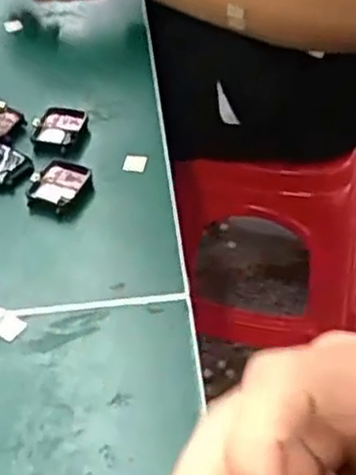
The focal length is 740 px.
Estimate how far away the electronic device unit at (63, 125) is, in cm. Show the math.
Endpoints: (34, 128), (86, 128)
Physical size: about 4.1 cm
Size in pixels = 86 - 34 = 52 px
Depth = focal length * physical size / size in pixels = 740 * 4.1 / 52 = 58.3 cm
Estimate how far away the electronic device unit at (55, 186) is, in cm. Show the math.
Endpoints: (34, 174), (88, 189)
Physical size: about 4.0 cm
Size in pixels = sqrt((88 - 34)^2 + (189 - 174)^2) = 56 px
Depth = focal length * physical size / size in pixels = 740 * 4.0 / 56 = 52.9 cm
